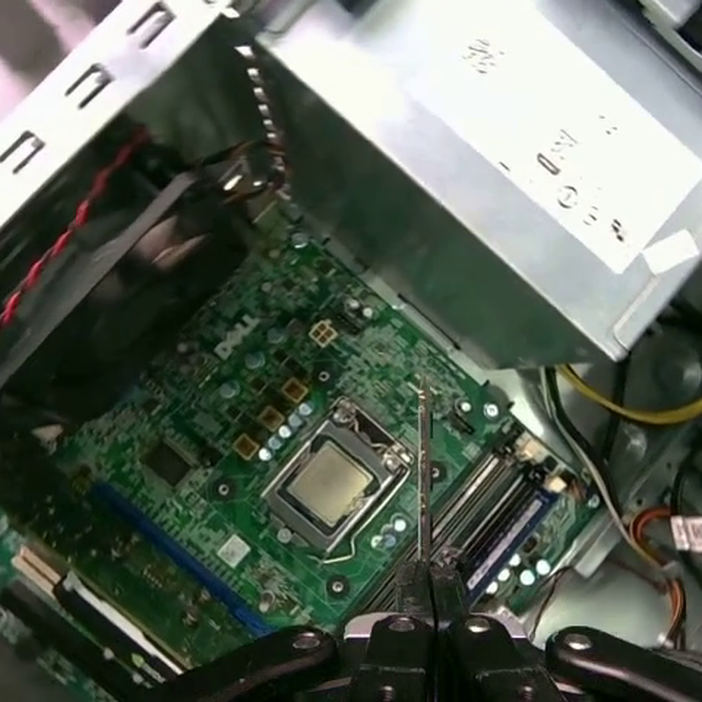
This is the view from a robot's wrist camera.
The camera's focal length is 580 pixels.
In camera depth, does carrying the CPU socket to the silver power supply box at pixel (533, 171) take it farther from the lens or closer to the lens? closer
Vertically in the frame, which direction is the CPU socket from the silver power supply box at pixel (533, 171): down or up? down
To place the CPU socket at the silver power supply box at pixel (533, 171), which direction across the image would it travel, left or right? right
